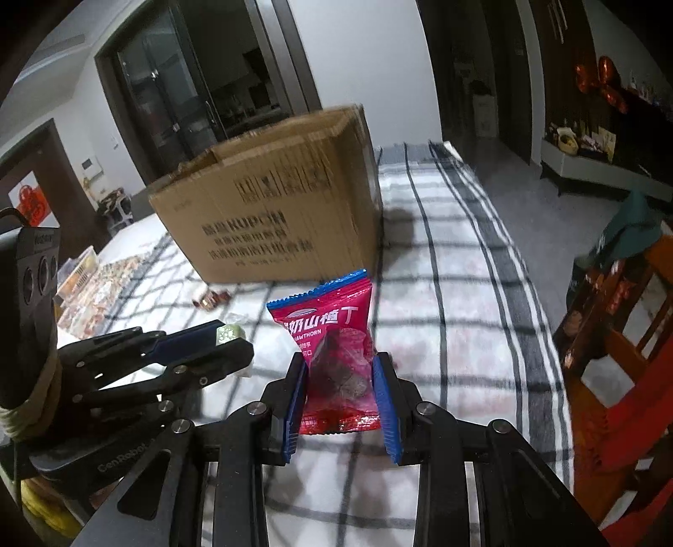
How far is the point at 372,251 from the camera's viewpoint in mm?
258

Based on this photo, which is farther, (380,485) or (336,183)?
(336,183)

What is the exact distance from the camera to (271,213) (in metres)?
0.214

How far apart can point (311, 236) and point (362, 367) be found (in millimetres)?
144

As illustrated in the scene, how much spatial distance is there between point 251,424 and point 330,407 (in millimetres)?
56

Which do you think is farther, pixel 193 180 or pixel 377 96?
pixel 377 96

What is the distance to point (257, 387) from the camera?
20.6 cm

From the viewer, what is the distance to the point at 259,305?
27.7cm

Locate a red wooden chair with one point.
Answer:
(622, 358)

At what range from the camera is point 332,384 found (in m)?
0.117

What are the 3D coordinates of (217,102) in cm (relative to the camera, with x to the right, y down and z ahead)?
(-179.5, -273.2, 271.7)

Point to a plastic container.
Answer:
(84,277)

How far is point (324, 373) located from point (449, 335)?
4.91 inches

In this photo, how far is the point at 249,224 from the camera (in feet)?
0.753

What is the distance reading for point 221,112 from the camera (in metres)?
2.806

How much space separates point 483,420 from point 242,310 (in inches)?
10.17

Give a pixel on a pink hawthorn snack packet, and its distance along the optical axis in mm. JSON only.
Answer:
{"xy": [336, 353], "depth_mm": 115}

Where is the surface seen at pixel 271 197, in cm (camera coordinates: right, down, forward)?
(-5.7, -7.6, 20.1)

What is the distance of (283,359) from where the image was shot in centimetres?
22.1

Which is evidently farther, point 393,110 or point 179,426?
point 393,110
